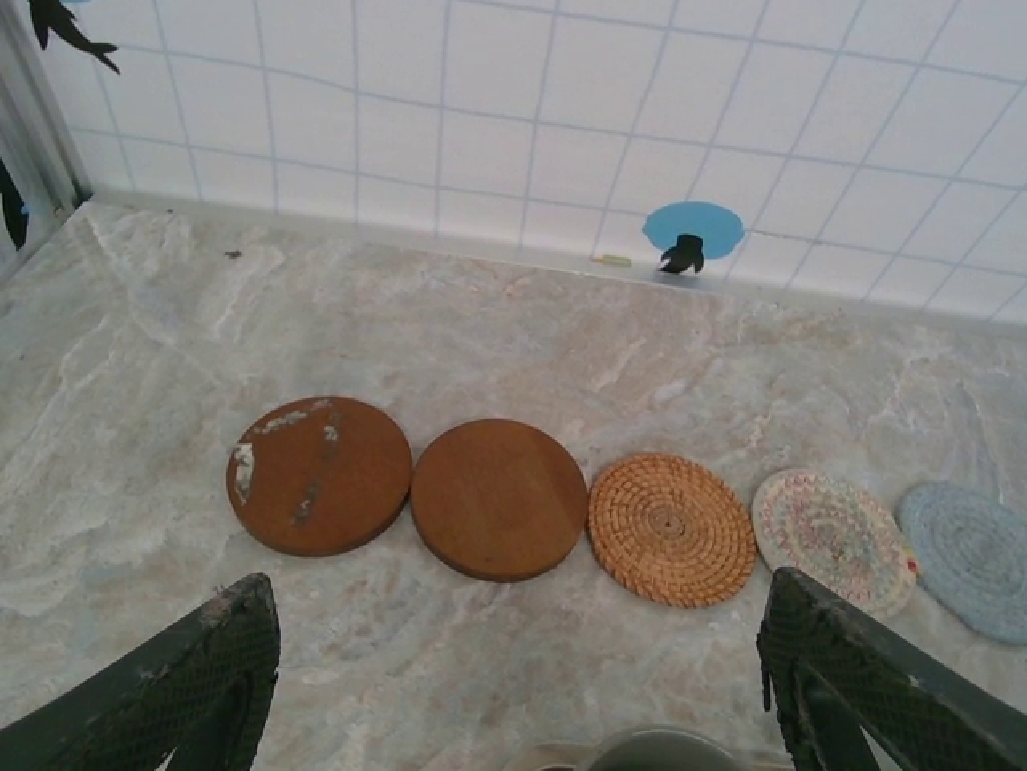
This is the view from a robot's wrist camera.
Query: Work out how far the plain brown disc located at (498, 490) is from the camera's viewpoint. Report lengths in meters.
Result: around 0.387 m
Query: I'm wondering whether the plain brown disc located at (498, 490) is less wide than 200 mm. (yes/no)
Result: yes
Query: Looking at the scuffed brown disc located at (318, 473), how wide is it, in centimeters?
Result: around 10.7 cm
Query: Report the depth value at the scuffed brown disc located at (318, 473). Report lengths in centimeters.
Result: around 37.8 cm
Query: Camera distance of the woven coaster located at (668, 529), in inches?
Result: around 15.4 in
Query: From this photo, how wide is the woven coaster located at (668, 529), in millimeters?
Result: around 105 mm
